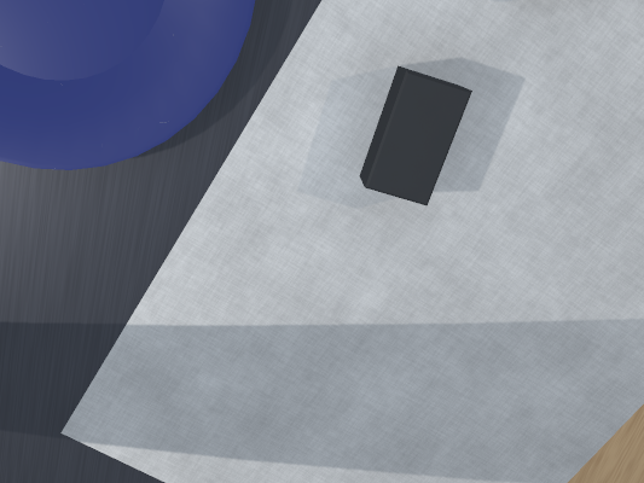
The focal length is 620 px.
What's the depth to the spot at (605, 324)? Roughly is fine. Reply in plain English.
0.46 metres.
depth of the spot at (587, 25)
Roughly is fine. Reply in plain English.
Roughly 0.38 metres from the viewpoint.
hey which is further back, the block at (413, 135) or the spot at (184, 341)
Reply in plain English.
The more distant is the spot at (184, 341).
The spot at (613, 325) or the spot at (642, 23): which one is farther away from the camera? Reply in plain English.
The spot at (613, 325) is further away.
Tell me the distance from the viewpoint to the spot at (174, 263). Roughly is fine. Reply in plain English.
Looks like 0.42 metres.
